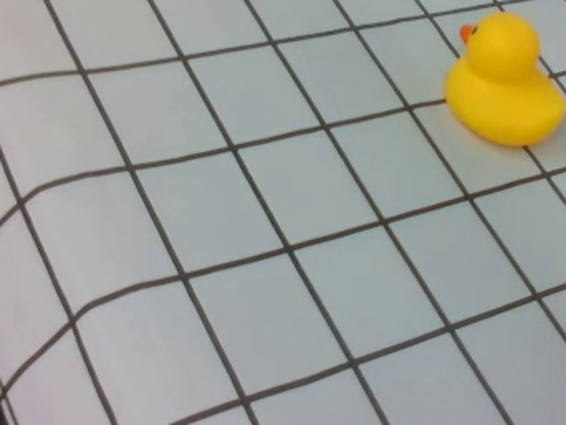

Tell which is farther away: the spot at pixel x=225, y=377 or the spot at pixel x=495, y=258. It's the spot at pixel x=495, y=258.
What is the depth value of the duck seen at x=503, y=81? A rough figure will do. It's about 39 cm away.
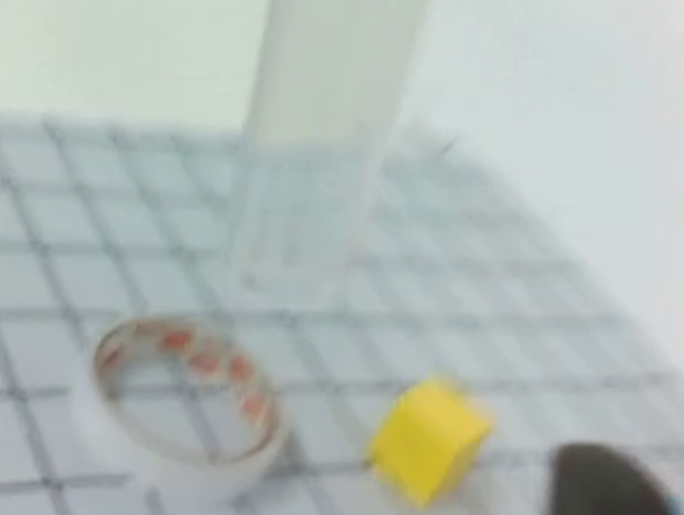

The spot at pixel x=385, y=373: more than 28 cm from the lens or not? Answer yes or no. yes
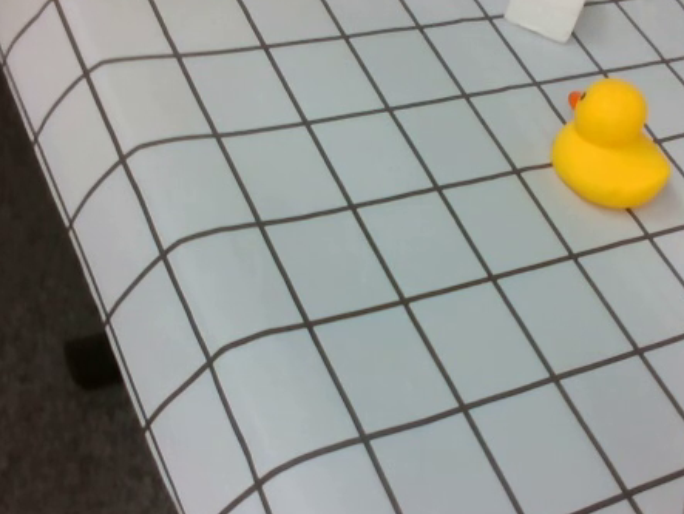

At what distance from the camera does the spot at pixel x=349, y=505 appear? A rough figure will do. The spot at pixel x=349, y=505 sits about 30 cm away.
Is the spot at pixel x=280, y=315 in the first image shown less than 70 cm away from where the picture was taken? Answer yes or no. yes
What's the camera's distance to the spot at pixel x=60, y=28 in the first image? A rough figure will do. That's 39 cm.
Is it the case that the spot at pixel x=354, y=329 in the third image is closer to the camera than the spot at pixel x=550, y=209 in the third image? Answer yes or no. yes
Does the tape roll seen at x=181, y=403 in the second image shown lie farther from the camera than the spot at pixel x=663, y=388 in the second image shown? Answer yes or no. no
